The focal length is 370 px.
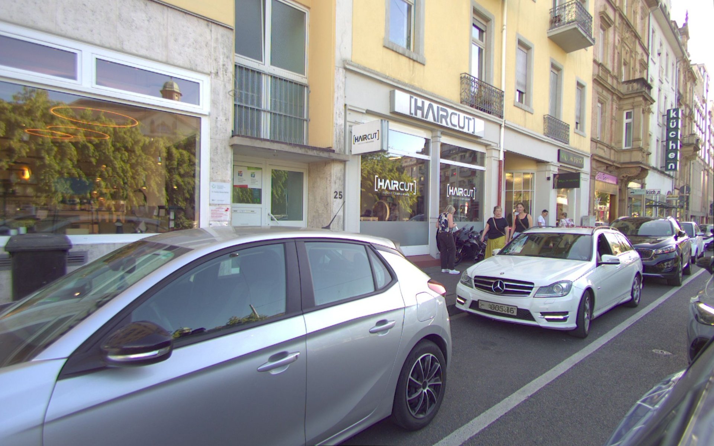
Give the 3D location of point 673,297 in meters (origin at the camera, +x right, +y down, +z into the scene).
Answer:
(6.29, 1.49, 7.22)

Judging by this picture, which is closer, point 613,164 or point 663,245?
point 663,245

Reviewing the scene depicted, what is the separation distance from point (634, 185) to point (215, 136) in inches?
1040

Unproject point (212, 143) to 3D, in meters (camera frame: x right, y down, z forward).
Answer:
(-2.28, -1.18, 6.05)

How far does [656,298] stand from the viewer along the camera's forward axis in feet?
23.8

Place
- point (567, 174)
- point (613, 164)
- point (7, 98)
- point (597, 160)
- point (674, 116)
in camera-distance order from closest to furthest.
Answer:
point (7, 98) → point (567, 174) → point (597, 160) → point (613, 164) → point (674, 116)

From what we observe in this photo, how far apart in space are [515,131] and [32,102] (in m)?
13.3

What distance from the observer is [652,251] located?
883cm

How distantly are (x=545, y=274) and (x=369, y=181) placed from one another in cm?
1096

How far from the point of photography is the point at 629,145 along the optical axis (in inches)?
830

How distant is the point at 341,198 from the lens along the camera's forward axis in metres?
7.85

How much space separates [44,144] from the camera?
12.5 metres

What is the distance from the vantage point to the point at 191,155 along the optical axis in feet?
22.6

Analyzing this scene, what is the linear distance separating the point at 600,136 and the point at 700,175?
3636cm

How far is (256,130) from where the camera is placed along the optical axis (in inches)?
294

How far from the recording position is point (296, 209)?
28.6ft

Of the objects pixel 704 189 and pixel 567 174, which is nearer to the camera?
pixel 567 174

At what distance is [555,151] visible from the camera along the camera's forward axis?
597 inches

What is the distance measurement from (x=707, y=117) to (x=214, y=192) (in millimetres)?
64707

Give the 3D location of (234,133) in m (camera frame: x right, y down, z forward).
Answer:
(-2.26, -1.57, 7.06)

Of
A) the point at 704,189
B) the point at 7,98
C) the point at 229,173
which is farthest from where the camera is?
the point at 704,189

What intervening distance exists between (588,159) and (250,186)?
17.2 metres

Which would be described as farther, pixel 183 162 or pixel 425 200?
pixel 425 200
